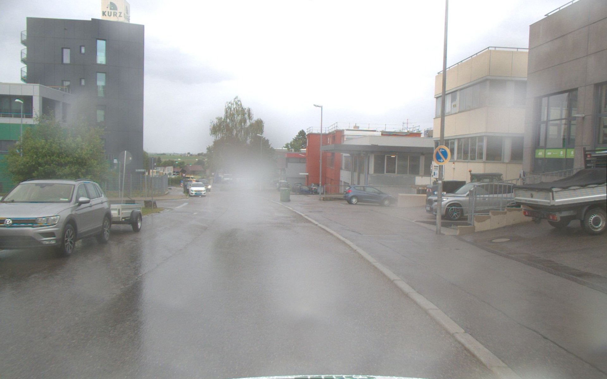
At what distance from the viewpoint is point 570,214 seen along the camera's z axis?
1415 cm

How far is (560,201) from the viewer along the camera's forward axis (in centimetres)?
1249

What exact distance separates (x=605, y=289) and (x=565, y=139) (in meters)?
17.4

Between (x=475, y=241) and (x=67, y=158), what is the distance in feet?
49.4

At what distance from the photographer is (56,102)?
6147cm

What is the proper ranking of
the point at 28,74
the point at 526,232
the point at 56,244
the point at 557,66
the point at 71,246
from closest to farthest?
the point at 56,244 → the point at 71,246 → the point at 526,232 → the point at 557,66 → the point at 28,74

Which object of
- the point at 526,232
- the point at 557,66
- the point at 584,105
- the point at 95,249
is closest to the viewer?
the point at 95,249

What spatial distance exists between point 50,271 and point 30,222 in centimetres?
165

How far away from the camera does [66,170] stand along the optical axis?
1896 centimetres

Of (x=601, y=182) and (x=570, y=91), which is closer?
(x=601, y=182)

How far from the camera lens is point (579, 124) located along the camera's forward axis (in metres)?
21.6

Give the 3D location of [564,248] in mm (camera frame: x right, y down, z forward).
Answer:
(5825, 1346, 11611)

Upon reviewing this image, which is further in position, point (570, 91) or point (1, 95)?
point (1, 95)

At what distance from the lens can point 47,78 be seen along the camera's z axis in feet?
216

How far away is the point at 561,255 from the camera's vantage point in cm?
1068

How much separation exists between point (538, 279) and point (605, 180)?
5.64 meters

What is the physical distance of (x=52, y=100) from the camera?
194 ft

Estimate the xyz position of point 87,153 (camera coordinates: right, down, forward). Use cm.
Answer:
(-859, -123, 1984)

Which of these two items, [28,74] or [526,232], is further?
[28,74]

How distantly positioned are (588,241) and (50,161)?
17721mm

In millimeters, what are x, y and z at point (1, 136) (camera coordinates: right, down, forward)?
(-33613, -5237, 55880)

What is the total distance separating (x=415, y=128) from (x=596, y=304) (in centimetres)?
7057

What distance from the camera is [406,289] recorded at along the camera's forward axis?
752 centimetres
